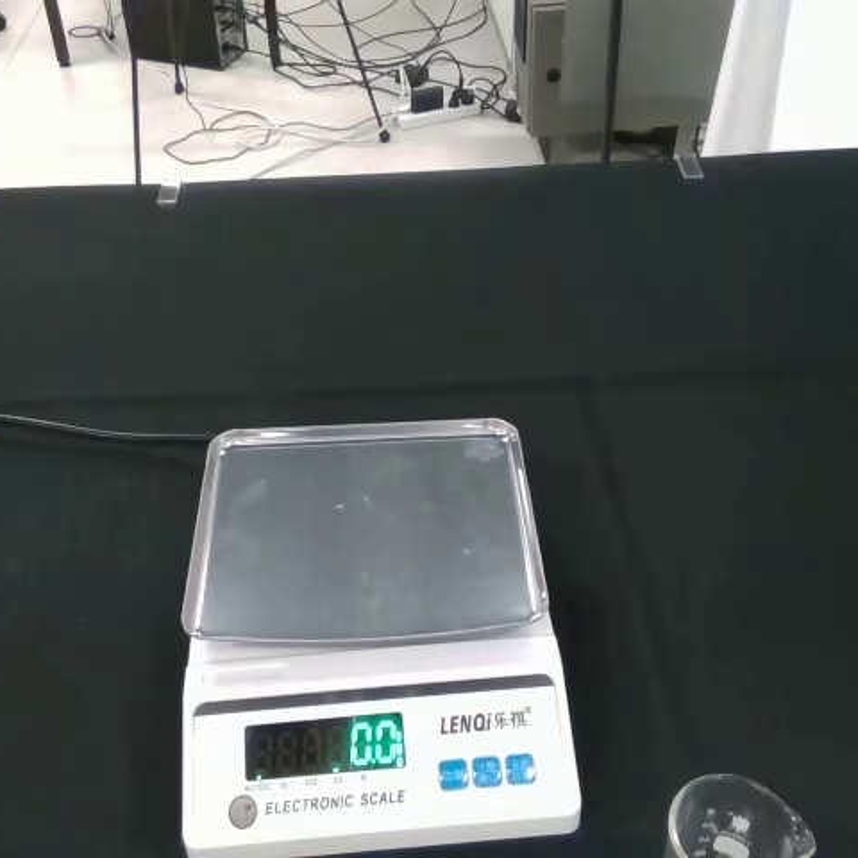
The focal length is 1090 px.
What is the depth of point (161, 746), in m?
0.574
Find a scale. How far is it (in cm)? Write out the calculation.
Position in the image: (374, 698)
Edge pixels: (190, 647), (551, 630)
Size in pixels = √((551 − 190)² + (647 − 630)²) = 361 px
Actual size ≈ 18.3 cm
Distance = focal length × actual size / size in pixels = 1090 × 18.3 / 361 = 55.3 cm
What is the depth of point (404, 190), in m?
1.022
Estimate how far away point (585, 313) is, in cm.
86.4
